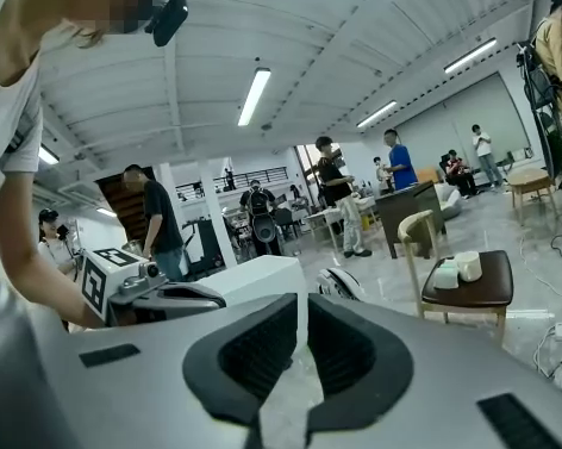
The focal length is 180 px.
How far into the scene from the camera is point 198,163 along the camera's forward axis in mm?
3401

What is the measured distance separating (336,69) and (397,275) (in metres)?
3.095

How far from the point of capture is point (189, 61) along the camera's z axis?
4.937 feet

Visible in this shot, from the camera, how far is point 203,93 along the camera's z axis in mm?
2125

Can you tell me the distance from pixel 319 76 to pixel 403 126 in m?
3.145

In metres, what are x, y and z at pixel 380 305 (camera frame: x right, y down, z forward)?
(0.742, 0.640, 1.213)

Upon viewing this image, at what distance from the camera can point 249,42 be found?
1457 mm

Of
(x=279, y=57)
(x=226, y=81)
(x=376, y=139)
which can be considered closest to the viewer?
(x=279, y=57)

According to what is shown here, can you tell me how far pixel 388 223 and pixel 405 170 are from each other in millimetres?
962

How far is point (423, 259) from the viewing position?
5.081ft

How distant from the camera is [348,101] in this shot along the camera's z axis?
3236mm

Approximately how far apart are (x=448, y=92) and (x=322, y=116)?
3.257 meters

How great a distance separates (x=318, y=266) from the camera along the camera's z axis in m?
2.663

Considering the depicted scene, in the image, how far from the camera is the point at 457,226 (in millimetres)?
1816

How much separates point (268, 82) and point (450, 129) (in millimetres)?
4280

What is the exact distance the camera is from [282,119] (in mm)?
3170

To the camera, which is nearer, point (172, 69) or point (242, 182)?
point (172, 69)

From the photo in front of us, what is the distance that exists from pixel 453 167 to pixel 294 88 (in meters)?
4.025

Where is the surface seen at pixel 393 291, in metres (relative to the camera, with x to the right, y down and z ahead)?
(0.922, 0.582, 1.308)

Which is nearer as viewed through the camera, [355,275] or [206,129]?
[355,275]

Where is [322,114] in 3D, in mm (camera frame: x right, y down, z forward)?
(928, -2552, 3645)

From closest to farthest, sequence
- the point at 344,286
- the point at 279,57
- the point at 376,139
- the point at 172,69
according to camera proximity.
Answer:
1. the point at 344,286
2. the point at 172,69
3. the point at 279,57
4. the point at 376,139

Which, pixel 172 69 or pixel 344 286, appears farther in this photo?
pixel 172 69
